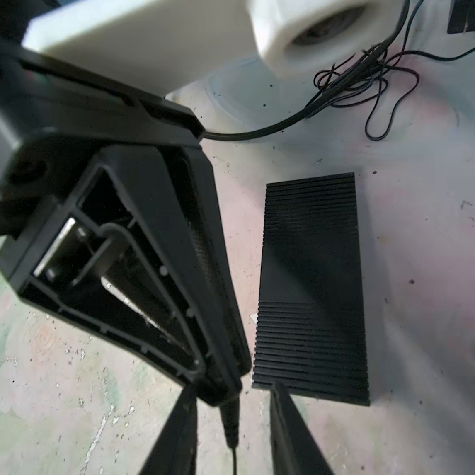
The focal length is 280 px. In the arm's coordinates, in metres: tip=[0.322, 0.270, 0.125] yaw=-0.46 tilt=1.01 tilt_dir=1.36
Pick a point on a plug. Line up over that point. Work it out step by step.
Plug: at (231, 421)
Spot straight below the gripper: (226, 398)
Gap right in the picture ≈ 0.001 m
Gap up in the picture ≈ -0.006 m
Picture right, in the arm's axes = (cos(yaw), sin(yaw)) = (cos(-0.46), sin(-0.46)) = (0.896, -0.444)
Picture up, in the arm's axes = (-sin(yaw), cos(yaw)) = (0.444, 0.896)
Move = gap right * picture right + gap up * picture up = 0.001 * (0.896, -0.444) + (-0.006) * (0.444, 0.896) = (-0.002, -0.006) m
New position = tip + move = (0.322, 0.270) + (-0.002, -0.006) = (0.320, 0.264) m
Length of the move = sqrt((-0.002)^2 + (-0.006)^2) = 0.006 m
Lined up before the move (within 0.02 m)? 0.006 < 0.02, so yes
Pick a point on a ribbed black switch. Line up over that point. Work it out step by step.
Ribbed black switch: at (310, 287)
Spot straight below the gripper: (226, 398)
Gap right in the picture ≈ 0.027 m
Gap up in the picture ≈ 0.059 m
Picture right, in the arm's axes = (cos(yaw), sin(yaw)) = (cos(-0.46), sin(-0.46)) = (0.896, -0.444)
Picture up, in the arm's axes = (-sin(yaw), cos(yaw)) = (0.444, 0.896)
Move = gap right * picture right + gap up * picture up = 0.027 * (0.896, -0.444) + 0.059 * (0.444, 0.896) = (0.050, 0.041) m
New position = tip + move = (0.322, 0.270) + (0.050, 0.041) = (0.372, 0.311) m
Length of the move = sqrt(0.050^2 + 0.041^2) = 0.065 m
Lined up before the move (within 0.02 m)? 0.065 >= 0.02, so no
